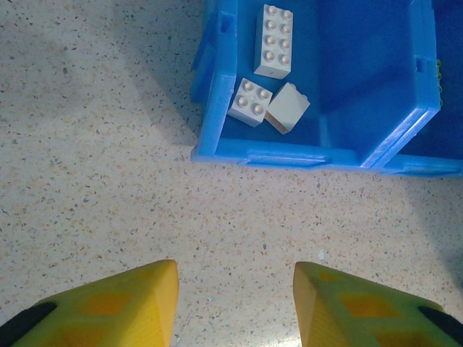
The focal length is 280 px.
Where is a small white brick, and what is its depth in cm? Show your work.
Position in the image: (249, 105)
Opposite edges: (242, 121), (258, 86)
Size in pixels = √((258 − 242)² + (121 − 86)²) = 38 px
Physical size ≈ 3.5 cm
Distance from the camera = focal length × physical size / size in pixels = 280 × 3.5 / 38 = 25.8 cm
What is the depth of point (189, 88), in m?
0.263
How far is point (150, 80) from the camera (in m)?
0.253
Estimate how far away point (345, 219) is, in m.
0.298
